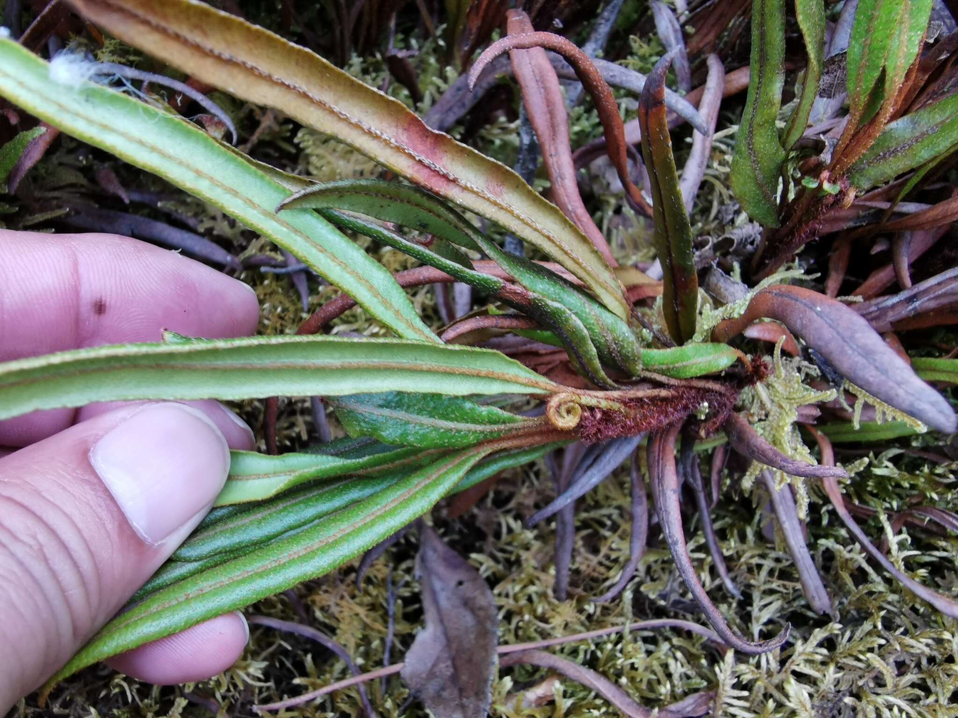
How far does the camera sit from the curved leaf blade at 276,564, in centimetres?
The camera is 8.5 centimetres from the curved leaf blade at 276,564.

